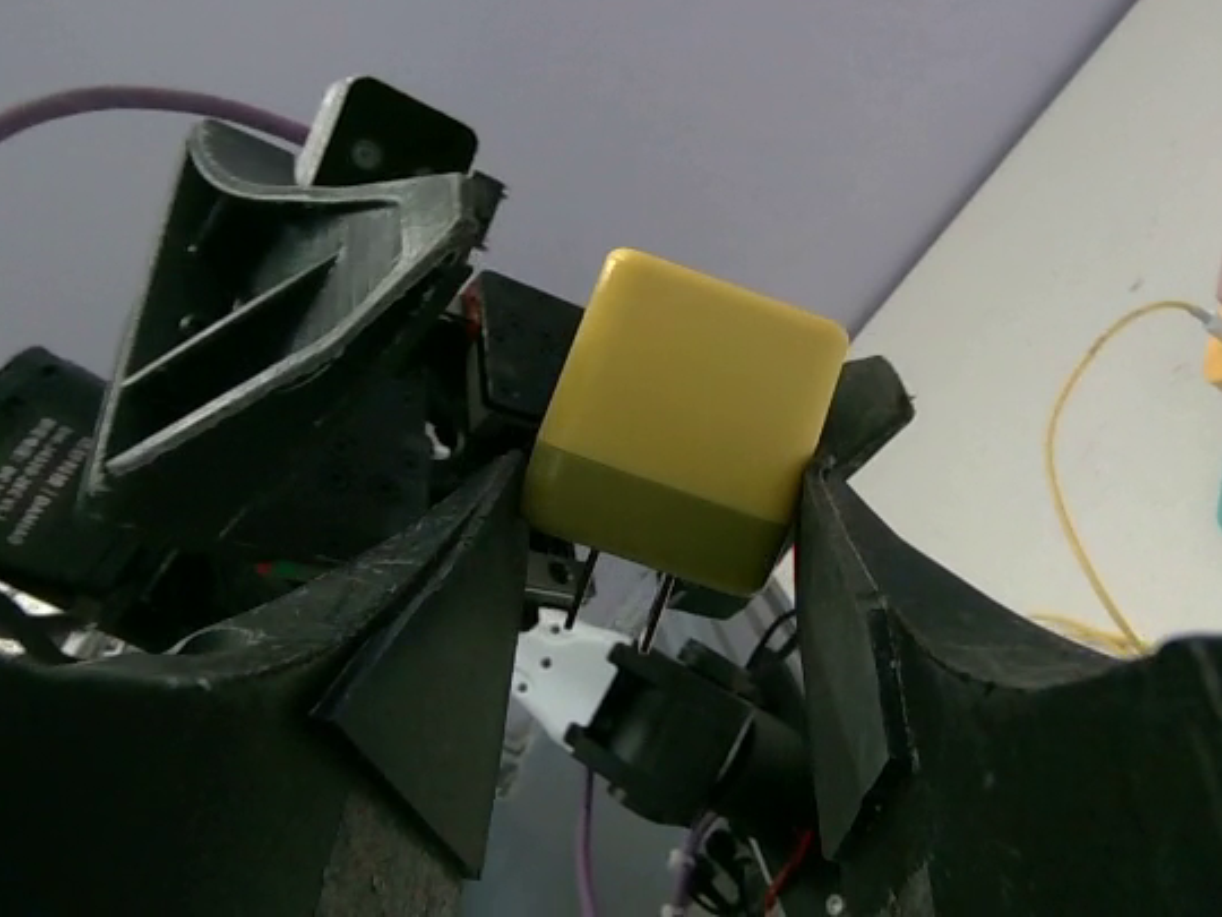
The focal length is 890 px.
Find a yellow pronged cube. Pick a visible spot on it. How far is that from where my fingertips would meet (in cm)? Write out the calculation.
Where the fingertips would meet: at (660, 480), depth: about 14.9 cm
Yellow pronged cube: at (689, 397), depth: about 12.9 cm
Ahead = object depth - fingertip depth = 12.9 - 14.9 = -2.0 cm
Right of the fingertips: about 0.5 cm
Down from the fingertips: about -1.4 cm
Total distance = sqrt(ahead^2 + right^2 + down^2) = sqrt((-2.0)^2 + 0.5^2 + (-1.4)^2) = 2.5 cm
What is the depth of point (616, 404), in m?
0.13
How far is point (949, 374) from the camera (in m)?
0.65
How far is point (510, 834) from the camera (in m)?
0.74
